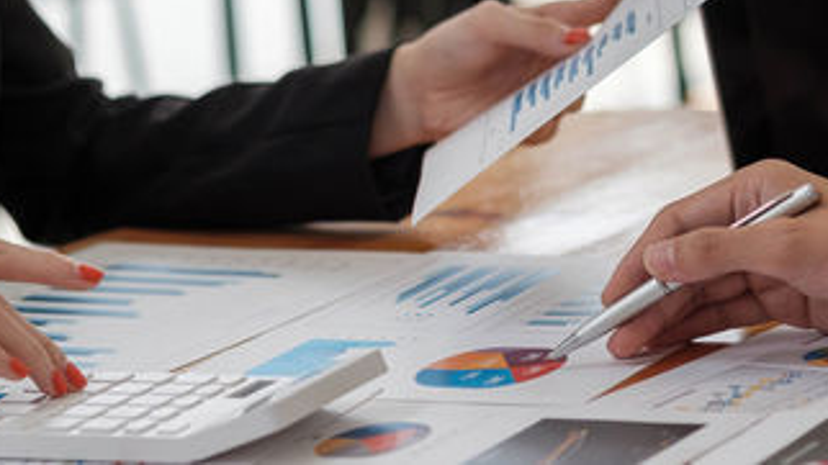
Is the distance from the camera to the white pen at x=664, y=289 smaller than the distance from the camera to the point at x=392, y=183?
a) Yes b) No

a) Yes

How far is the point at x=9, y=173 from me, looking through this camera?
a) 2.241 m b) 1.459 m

b) 1.459 m

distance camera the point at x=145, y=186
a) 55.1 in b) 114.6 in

a) 55.1 in

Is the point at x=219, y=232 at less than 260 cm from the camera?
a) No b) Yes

b) Yes

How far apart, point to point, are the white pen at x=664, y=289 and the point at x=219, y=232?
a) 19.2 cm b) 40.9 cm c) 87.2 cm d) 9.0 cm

b) 40.9 cm

